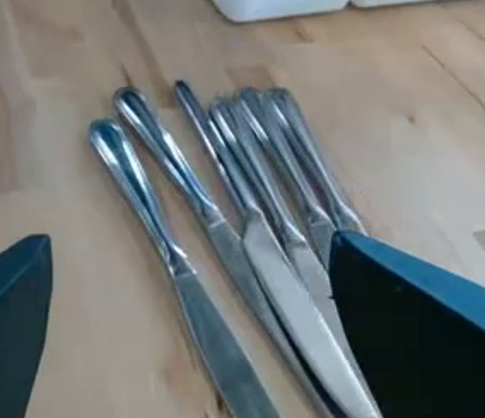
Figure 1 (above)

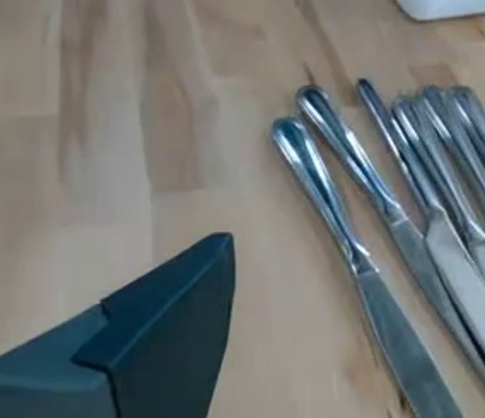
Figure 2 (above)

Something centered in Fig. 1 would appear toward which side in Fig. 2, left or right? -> Right.
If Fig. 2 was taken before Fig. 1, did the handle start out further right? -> Yes.
